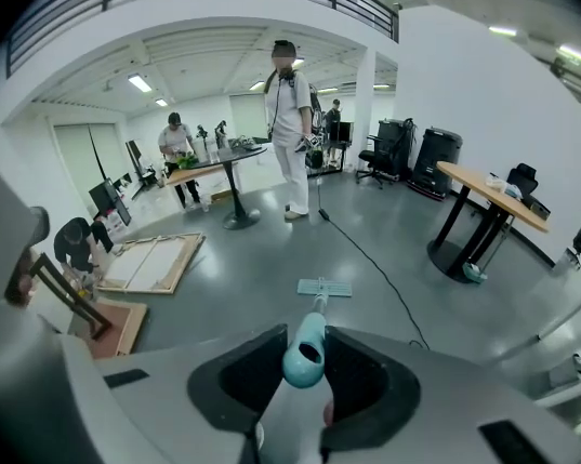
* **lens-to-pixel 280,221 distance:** 1.69 m.
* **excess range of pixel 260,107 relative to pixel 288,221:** 3.02 m.
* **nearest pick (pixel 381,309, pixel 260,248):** Pixel 381,309.
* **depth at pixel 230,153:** 1.30 m.
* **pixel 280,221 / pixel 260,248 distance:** 0.43 m.
